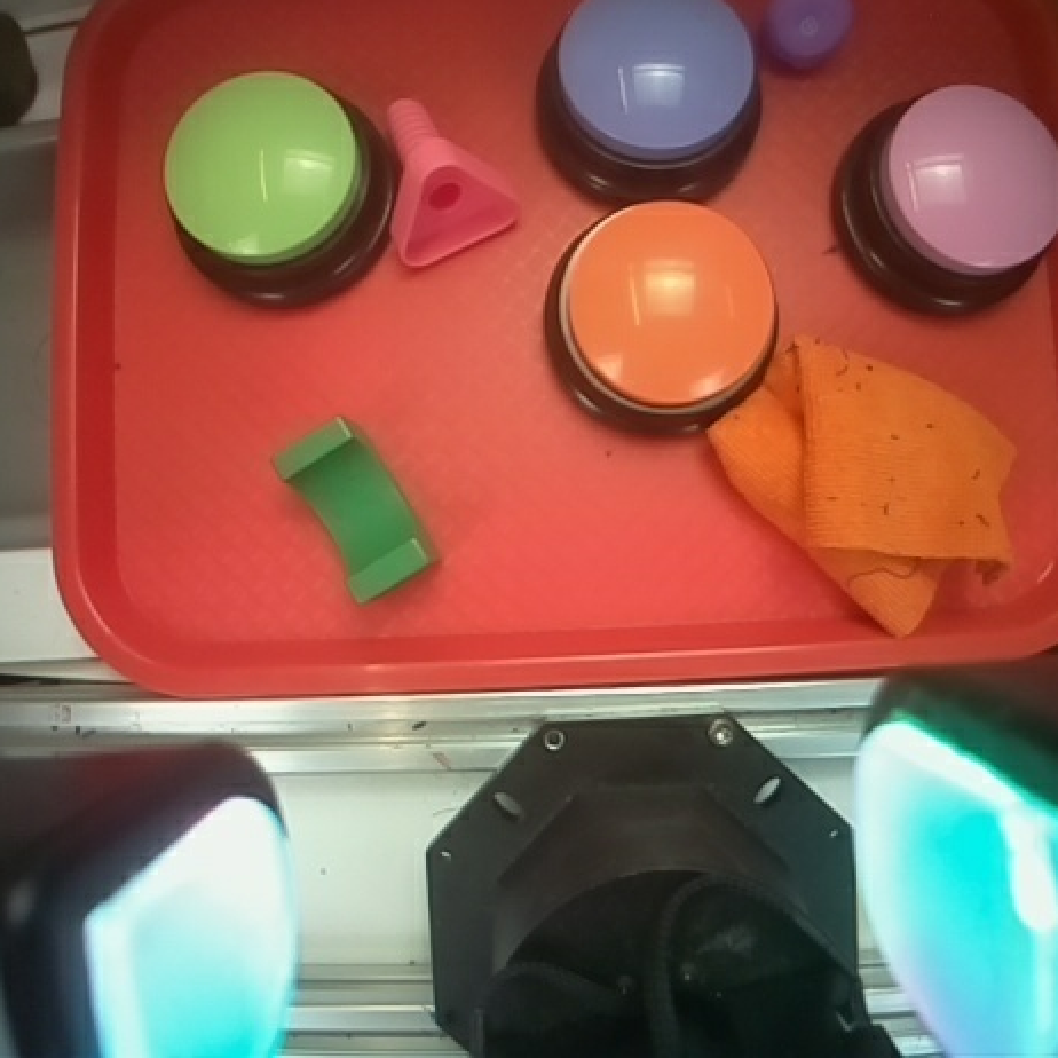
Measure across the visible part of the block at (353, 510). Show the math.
Actual size ≈ 3.0 cm
Opposite edges: (326, 527), (397, 484)
Apparent size = √((397 − 326)² + (527 − 484)²) = 83 px
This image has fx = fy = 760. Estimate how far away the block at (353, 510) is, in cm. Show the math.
Depth = focal length × actual size ÷ apparent size = 760 × 3.0 ÷ 83 = 27.5 cm
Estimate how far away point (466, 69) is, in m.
0.29
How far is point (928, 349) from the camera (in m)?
0.29
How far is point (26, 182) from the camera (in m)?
0.30
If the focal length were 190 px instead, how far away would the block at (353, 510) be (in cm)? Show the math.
Depth = focal length × actual size ÷ apparent size = 190 × 3.0 ÷ 83 = 6.9 cm
